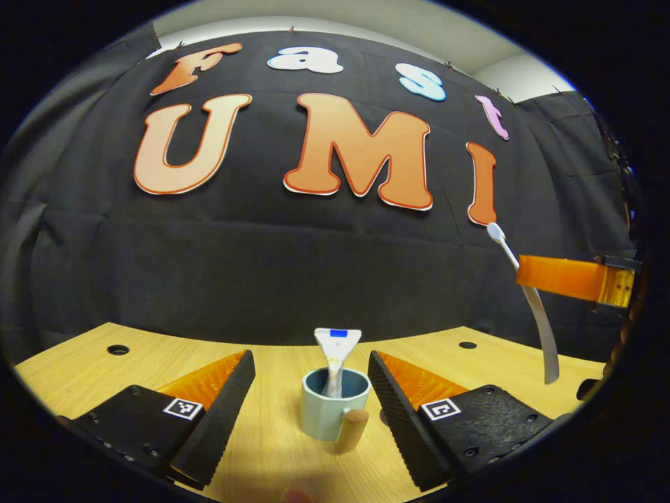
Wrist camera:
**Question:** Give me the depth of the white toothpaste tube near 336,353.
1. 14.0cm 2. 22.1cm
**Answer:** 2

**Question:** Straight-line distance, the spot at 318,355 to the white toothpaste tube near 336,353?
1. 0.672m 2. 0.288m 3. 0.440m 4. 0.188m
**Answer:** 2

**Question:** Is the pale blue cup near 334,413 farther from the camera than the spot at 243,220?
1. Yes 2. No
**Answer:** 2

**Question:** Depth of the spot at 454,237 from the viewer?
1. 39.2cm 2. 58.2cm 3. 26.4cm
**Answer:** 2

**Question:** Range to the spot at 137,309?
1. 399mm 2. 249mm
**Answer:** 1

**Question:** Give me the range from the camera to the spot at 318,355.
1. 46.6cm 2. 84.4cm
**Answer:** 1

